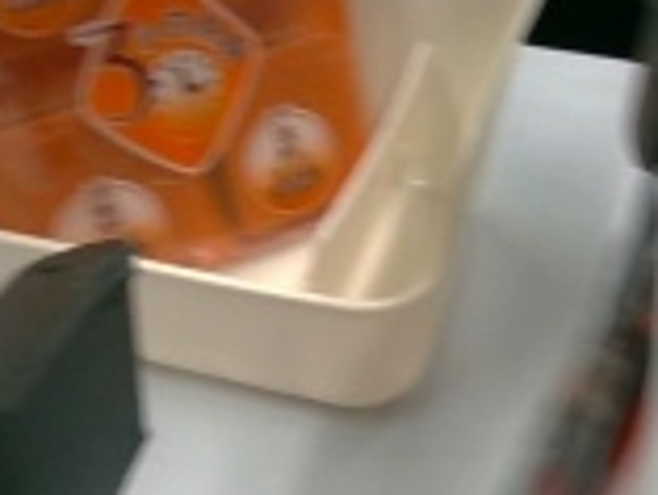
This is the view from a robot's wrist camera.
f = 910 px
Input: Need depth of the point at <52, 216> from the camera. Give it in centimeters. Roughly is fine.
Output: Approximately 27 cm
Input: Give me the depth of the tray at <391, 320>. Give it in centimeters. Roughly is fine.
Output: Approximately 24 cm
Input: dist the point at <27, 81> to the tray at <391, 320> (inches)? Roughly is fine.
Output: Approximately 5 in
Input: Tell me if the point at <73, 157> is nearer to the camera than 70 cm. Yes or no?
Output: Yes
